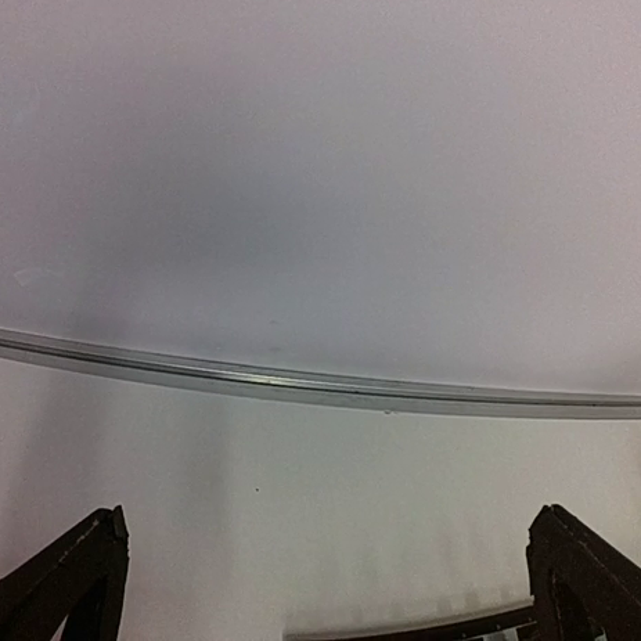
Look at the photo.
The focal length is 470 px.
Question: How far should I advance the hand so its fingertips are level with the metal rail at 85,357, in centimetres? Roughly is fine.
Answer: 26 cm

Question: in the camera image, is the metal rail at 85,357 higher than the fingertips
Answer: yes

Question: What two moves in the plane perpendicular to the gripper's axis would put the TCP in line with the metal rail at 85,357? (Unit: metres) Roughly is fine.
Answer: 0.22 m to the left, 0.12 m down

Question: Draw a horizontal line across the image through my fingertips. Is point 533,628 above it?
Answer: no

